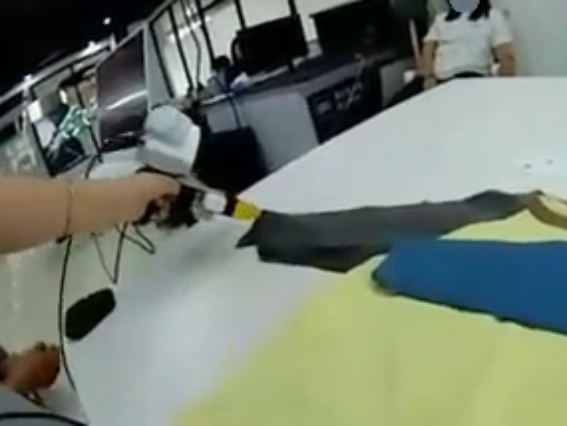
The surface at [120, 309] has a depth from the camera of 56.8 centimeters.
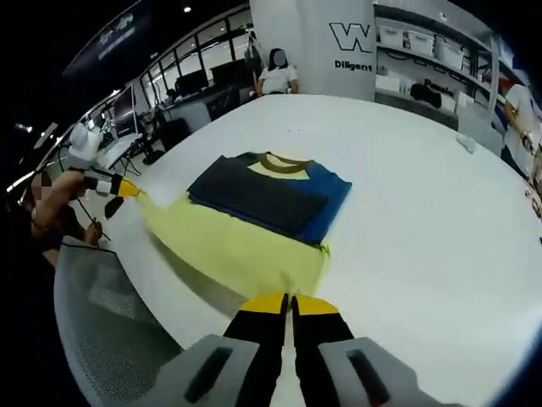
The surface at [400, 242] has a depth from the camera of 23.5 centimeters.
